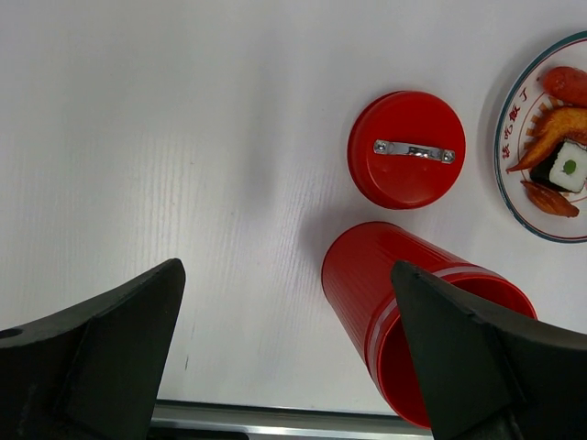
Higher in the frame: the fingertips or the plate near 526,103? the plate near 526,103
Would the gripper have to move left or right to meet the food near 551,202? right
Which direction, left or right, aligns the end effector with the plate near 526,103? right
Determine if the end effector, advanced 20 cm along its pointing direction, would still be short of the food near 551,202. no
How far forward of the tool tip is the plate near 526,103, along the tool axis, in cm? approx. 22.6 cm
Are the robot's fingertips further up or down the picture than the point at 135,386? up
